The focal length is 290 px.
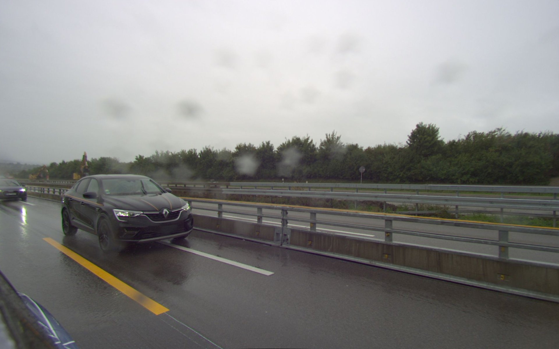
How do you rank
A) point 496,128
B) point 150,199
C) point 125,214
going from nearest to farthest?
point 125,214
point 150,199
point 496,128

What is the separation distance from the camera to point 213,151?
63.2m

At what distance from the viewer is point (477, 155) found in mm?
31523

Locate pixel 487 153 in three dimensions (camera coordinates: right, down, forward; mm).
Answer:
(22460, -2109, 30728)

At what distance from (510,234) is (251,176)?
148 ft

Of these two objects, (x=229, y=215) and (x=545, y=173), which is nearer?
(x=229, y=215)

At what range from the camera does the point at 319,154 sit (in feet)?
145

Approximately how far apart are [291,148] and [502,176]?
27497 mm

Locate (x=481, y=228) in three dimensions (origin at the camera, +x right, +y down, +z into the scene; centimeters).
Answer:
(697, 182, 980)

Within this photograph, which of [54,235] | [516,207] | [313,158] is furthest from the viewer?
[313,158]

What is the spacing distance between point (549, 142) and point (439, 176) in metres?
10.3

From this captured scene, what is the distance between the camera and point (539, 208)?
8.92m

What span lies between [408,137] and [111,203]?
38.4 m

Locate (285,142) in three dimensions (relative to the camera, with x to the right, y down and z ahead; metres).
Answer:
(1.81, -5.39, 52.04)

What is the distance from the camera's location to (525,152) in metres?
28.0

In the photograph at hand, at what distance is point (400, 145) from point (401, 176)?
6.08 metres

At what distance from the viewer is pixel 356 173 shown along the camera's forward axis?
39914 mm

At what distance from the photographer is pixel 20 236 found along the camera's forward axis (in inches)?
291

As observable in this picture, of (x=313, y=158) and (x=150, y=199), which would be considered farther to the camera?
(x=313, y=158)

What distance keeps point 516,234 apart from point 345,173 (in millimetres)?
32343

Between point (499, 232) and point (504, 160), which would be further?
point (504, 160)

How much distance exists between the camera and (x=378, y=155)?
129 ft

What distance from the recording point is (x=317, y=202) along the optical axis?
597 inches
